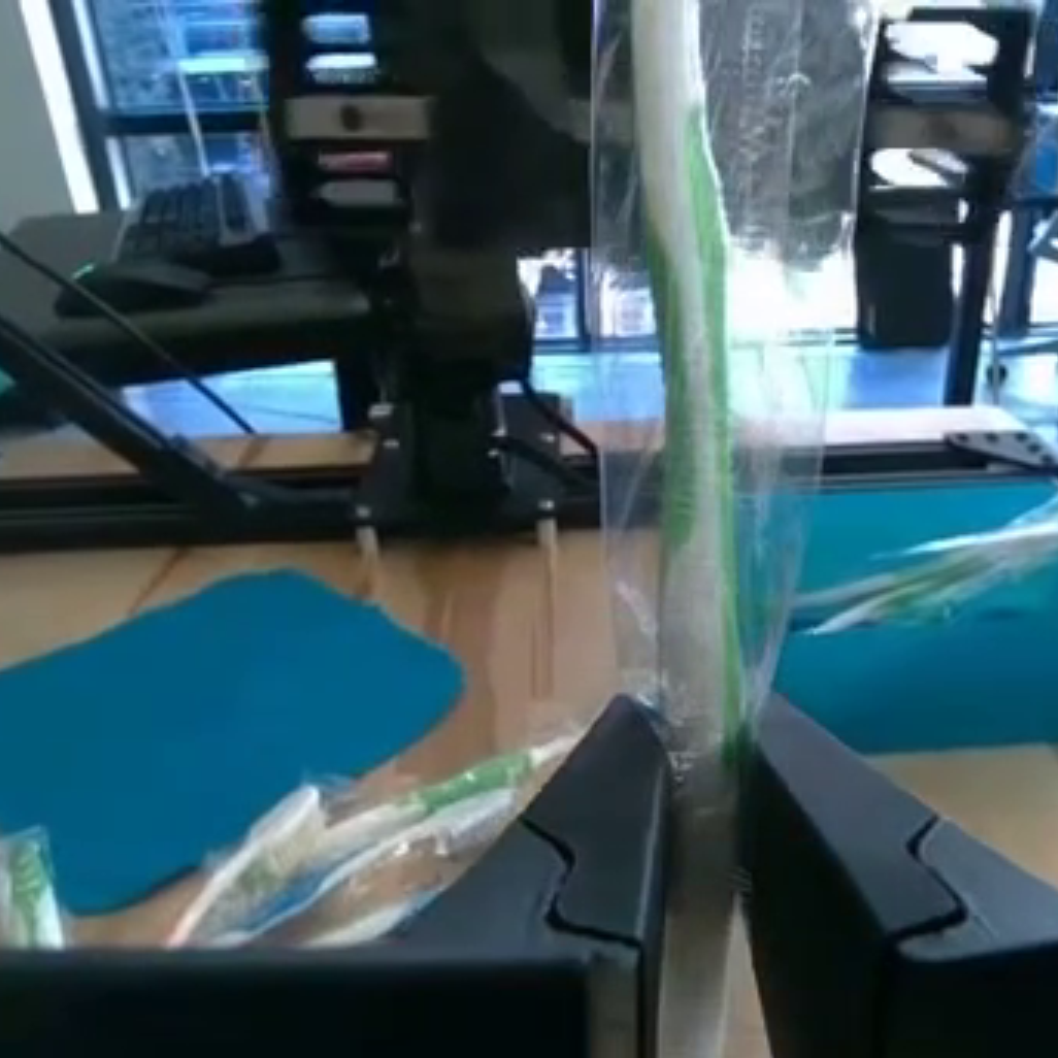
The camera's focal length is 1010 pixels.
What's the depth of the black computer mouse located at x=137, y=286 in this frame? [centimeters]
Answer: about 83.6 cm
